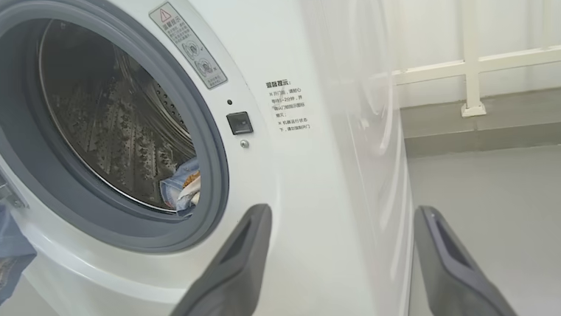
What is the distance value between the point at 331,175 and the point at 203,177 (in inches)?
5.94

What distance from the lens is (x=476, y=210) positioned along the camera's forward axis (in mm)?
747

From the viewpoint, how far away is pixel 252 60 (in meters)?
0.29

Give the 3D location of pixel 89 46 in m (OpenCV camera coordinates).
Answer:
(-0.268, -0.157, 0.543)

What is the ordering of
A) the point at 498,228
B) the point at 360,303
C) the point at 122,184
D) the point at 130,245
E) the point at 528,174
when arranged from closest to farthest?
the point at 360,303
the point at 130,245
the point at 122,184
the point at 498,228
the point at 528,174

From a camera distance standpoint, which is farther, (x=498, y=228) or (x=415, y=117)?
(x=415, y=117)

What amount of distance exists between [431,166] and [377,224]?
0.61 metres

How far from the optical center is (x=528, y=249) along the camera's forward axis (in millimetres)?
616

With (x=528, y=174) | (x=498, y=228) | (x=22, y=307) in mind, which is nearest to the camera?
(x=498, y=228)

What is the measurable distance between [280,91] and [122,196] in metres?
0.40

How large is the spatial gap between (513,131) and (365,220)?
72.9cm

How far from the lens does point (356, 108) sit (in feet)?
1.14

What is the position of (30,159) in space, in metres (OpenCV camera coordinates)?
(-0.327, 0.002, 0.514)

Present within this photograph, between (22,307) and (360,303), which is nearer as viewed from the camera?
(360,303)

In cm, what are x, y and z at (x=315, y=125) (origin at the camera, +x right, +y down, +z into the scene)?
(2.9, -2.7, 29.8)

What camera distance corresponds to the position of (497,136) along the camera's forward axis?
88.1 cm

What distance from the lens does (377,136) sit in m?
0.43

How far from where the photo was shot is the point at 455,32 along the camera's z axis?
0.88 m

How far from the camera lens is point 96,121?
58.8cm

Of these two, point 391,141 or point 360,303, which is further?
point 391,141

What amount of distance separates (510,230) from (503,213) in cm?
5.2

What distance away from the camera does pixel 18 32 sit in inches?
16.44

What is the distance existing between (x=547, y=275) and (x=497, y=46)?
1.952 feet
